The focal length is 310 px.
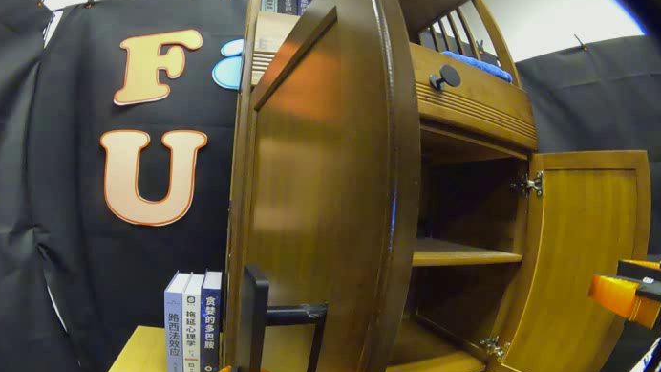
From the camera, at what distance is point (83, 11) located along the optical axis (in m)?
0.543

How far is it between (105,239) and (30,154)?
334mm

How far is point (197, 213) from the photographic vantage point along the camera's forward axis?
2.044ft

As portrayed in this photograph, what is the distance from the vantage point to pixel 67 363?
0.421 m

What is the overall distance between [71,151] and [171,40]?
0.408 meters

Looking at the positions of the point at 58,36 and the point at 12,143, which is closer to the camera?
the point at 12,143

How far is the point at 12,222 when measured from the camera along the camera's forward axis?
0.415 m

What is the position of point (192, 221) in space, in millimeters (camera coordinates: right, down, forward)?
(-302, 86, 618)

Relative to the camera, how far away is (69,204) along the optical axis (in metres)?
0.512

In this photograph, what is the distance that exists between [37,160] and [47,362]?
609 mm

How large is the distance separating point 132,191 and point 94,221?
0.126 metres

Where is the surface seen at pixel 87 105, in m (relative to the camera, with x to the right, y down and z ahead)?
(-0.561, -0.249, 0.545)

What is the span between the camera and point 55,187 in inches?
19.69

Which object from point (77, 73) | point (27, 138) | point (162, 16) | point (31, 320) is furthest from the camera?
point (162, 16)

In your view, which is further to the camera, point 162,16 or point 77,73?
point 162,16

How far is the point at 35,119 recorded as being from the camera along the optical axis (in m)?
0.484

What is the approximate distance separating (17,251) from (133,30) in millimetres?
723

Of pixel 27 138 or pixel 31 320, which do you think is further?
pixel 27 138

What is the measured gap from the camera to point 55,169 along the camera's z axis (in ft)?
1.652

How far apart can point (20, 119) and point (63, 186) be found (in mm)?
259

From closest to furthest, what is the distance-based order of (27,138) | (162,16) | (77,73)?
1. (27,138)
2. (77,73)
3. (162,16)

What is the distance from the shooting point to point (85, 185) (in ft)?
1.747

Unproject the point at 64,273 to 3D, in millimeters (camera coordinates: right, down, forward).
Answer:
(-611, 224, 485)
